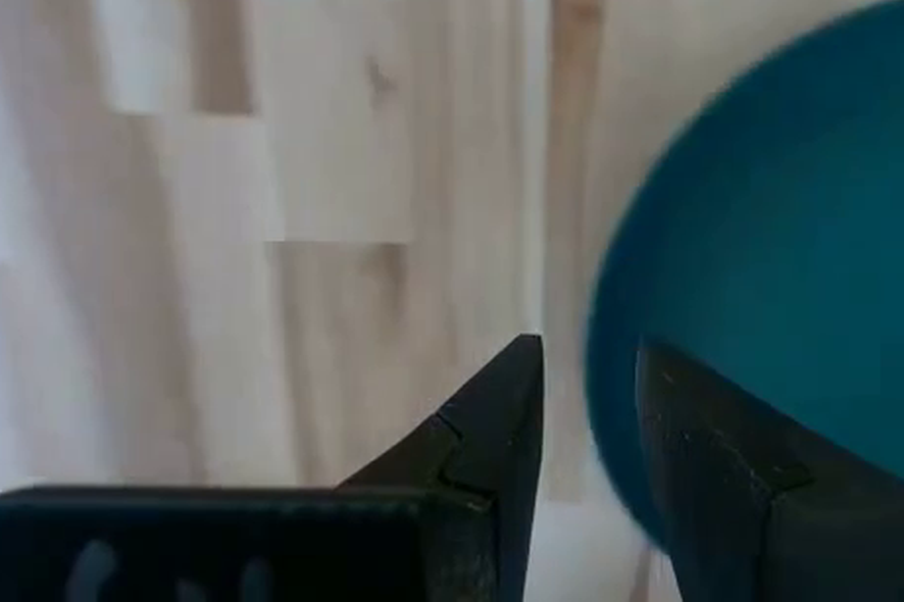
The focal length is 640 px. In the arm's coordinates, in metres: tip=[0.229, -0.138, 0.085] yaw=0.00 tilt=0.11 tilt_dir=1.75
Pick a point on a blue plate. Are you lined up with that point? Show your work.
Blue plate: at (885, 246)
Where the gripper would land: (578, 240)
Error right in the image ≈ 0.096 m
Error up in the image ≈ -0.001 m
Image right, in the arm's axes = (cos(yaw), sin(yaw)) = (cos(0.00), sin(0.00)) = (1.000, 0.000)
Image up, in the arm's axes = (-sin(yaw), cos(yaw)) = (0.000, 1.000)
Move = error right × image right + error up × image up = 0.096 × (1.000, 0.000) + (-0.001) × (0.000, 1.000) = (0.096, -0.001) m
Target = tip + move = (0.229, -0.138) + (0.096, -0.001) = (0.325, -0.139) m
Length of the move = √(0.096² + (-0.001)²) = 0.096 m
Lined up (within 0.02 m)? 0.096 ≥ 0.02, so no
